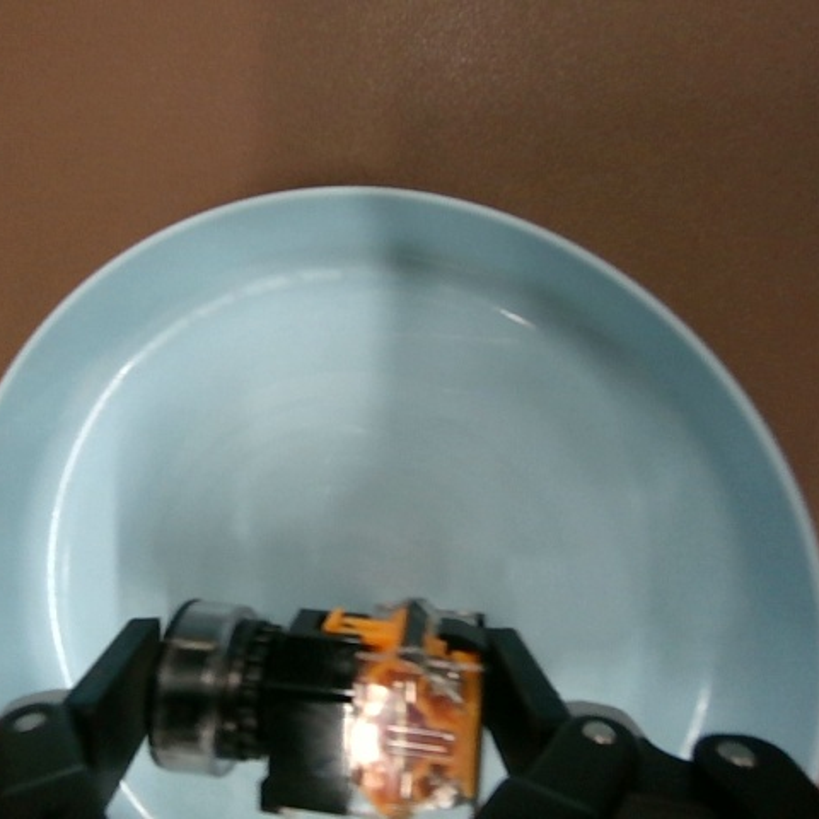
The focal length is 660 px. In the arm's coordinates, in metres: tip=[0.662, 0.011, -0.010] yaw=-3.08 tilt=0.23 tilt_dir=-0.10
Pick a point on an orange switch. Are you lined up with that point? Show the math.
Orange switch: pixel (323, 707)
Spot straight below the gripper: (322, 666)
Offset right in the picture ≈ 0.013 m
Offset up in the picture ≈ 0.011 m, after correcting for the viewing angle (in raw pixels, the point is below the landing spot)
Picture right, in the arm's axes = (cos(yaw), sin(yaw)) = (cos(-3.08), sin(-3.08)) = (-0.998, -0.062)
Picture up, in the arm's axes = (-sin(yaw), cos(yaw)) = (0.062, -0.998)
Move = offset right × picture right + offset up × picture up = 0.013 × (-0.998, -0.062) + 0.011 × (0.062, -0.998) = (-0.012, -0.012) m
New position = tip + move = (0.662, 0.011) + (-0.012, -0.012) = (0.650, -0.001) m
Length of the move = √((-0.012)² + (-0.012)²) = 0.017 m
Lined up (within 0.02 m)? 0.017 < 0.02, so yes
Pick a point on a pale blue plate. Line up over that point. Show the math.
Pale blue plate: pixel (376, 391)
Spot straight below the gripper: (322, 666)
Offset right in the picture ≈ 0.017 m
Offset up in the picture ≈ 0.068 m
Picture right, in the arm's axes = (cos(yaw), sin(yaw)) = (cos(-3.08), sin(-3.08)) = (-0.998, -0.062)
Picture up, in the arm's axes = (-sin(yaw), cos(yaw)) = (0.062, -0.998)
Move = offset right × picture right + offset up × picture up = 0.017 × (-0.998, -0.062) + 0.068 × (0.062, -0.998) = (-0.013, -0.069) m
New position = tip + move = (0.662, 0.011) + (-0.013, -0.069) = (0.649, -0.058) m
Length of the move = √((-0.013)² + (-0.069)²) = 0.070 m
Lined up to begin with (within 0.02 m)? 0.070 ≥ 0.02, so no
